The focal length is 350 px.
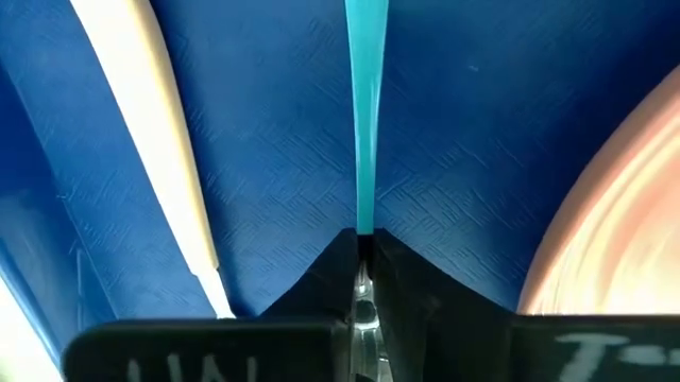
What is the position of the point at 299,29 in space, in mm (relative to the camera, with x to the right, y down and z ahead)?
(-12, -48, 101)

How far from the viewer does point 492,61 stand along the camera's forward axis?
97 mm

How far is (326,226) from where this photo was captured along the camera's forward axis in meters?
0.128

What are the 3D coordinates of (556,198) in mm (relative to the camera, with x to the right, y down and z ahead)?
(72, 2, 113)

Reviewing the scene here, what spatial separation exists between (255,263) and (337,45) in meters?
0.089

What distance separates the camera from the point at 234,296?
0.486 feet

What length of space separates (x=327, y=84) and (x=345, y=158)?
0.082ft

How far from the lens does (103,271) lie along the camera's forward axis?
0.154 meters

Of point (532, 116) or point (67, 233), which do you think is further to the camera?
point (67, 233)

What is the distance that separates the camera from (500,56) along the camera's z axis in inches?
3.83

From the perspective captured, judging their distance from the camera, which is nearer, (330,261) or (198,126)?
(330,261)

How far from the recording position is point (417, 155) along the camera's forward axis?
11.2cm

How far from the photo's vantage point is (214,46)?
0.347ft

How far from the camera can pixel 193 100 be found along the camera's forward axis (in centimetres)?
11.3

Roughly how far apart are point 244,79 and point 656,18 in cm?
11.5
